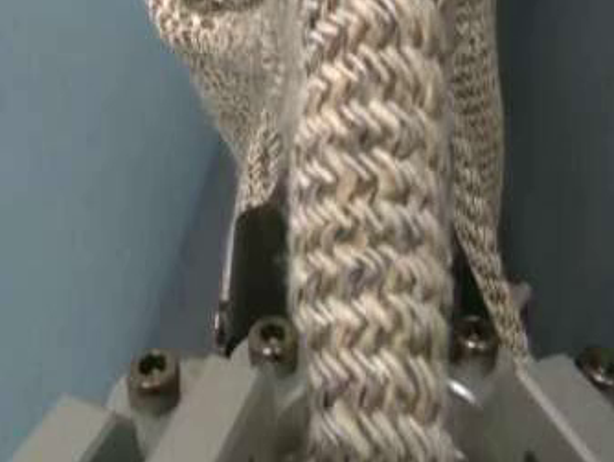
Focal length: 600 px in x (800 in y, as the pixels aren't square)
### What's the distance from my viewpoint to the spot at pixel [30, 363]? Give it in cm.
approximately 61.3 centimetres

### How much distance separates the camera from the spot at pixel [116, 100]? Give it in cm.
approximately 73.1 centimetres

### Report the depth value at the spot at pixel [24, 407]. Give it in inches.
approximately 23.7 inches

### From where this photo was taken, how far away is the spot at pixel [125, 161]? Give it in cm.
approximately 74.9 centimetres

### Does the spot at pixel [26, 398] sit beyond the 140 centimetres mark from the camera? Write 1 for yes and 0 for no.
0

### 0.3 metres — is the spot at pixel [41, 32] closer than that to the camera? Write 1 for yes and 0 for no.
0

